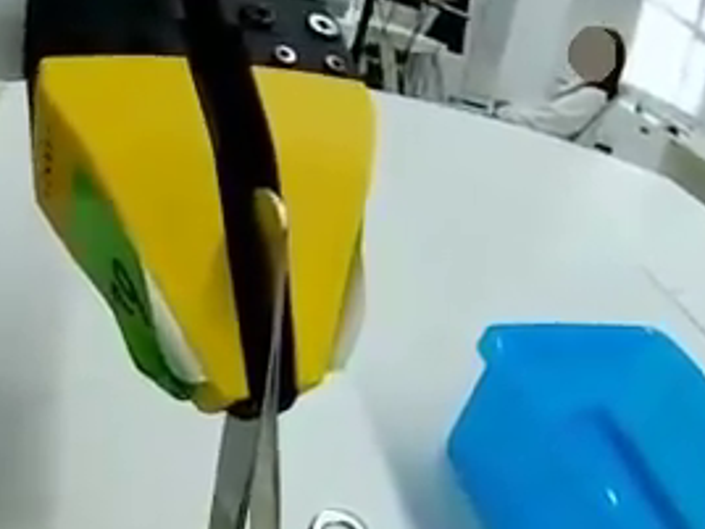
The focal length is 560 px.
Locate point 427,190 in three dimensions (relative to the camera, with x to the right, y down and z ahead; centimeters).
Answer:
(6.3, -6.1, 45.8)

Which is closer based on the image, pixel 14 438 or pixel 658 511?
pixel 14 438

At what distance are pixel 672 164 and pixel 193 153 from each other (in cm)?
319.2

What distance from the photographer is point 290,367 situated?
0.069 metres

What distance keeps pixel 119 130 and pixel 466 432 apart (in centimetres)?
16.6

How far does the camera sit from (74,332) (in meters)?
0.201

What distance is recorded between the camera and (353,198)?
3.14 inches

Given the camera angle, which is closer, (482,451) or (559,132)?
(482,451)

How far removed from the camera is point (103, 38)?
2.67 inches

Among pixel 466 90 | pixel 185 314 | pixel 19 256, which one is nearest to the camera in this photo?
pixel 185 314

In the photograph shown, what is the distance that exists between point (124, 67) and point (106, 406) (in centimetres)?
14.3

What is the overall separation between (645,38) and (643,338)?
5281 mm

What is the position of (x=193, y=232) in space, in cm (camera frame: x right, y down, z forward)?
(-1.9, -0.4, 6.4)

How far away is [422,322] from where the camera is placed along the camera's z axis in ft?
0.921

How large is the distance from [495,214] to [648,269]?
168mm

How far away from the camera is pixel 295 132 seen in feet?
0.259

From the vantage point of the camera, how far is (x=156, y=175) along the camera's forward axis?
6.4 cm

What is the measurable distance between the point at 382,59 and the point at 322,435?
2229 mm

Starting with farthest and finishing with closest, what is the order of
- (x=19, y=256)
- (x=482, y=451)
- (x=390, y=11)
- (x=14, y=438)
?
(x=390, y=11) → (x=19, y=256) → (x=482, y=451) → (x=14, y=438)

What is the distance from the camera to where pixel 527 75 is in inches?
154.58

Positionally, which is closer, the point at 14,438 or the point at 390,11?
the point at 14,438

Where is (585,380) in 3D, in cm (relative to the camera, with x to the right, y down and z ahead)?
(10.3, 4.6, 22.5)

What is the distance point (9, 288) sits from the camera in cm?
21.3
